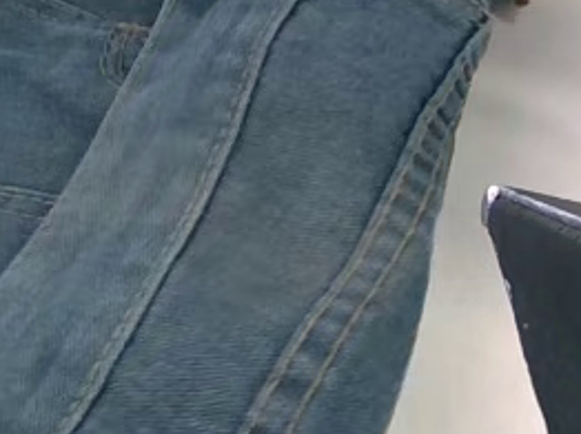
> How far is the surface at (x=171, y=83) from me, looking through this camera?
roughly 242mm
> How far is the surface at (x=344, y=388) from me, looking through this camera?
roughly 187mm
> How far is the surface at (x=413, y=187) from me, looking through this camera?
roughly 220mm
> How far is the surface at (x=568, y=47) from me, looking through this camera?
roughly 294mm
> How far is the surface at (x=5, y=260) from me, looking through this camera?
roughly 215mm
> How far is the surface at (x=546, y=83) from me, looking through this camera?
roughly 283mm
